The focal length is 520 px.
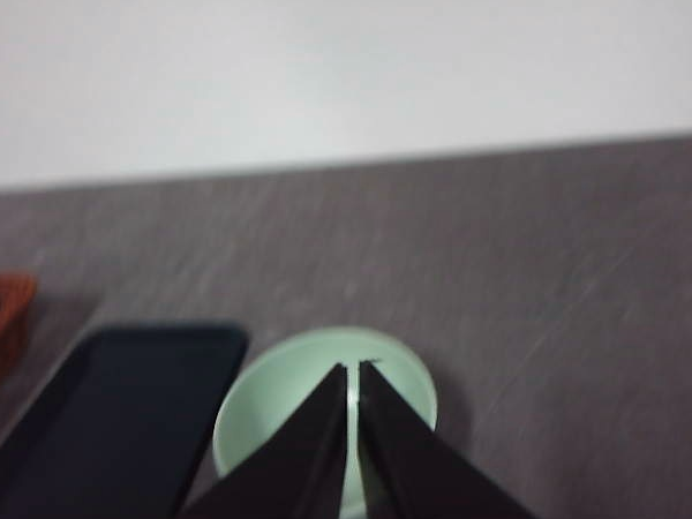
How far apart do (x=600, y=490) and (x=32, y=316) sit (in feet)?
1.756

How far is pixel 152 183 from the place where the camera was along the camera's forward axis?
30.38 inches

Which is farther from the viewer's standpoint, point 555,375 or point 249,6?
point 249,6

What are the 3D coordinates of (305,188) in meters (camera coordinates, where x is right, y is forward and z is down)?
(-0.054, 0.684, -0.093)

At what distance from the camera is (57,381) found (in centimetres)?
45.3

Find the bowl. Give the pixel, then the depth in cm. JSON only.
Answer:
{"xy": [273, 400], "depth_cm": 37.3}

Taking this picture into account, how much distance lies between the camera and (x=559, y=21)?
1.928 feet

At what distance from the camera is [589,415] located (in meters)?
0.352

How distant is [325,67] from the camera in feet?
2.153

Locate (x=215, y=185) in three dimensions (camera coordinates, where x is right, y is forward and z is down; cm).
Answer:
(-18.4, 73.4, -10.5)

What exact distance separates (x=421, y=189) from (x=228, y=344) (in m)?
0.306

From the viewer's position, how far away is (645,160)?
0.603m

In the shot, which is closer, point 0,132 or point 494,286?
point 494,286

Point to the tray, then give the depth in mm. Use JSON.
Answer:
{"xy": [122, 423], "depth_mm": 406}

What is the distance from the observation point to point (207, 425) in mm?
390

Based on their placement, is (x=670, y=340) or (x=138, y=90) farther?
(x=138, y=90)

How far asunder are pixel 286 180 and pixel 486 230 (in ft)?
0.966

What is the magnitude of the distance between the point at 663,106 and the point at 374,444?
68.9 cm

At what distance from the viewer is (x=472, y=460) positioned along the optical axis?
339 millimetres
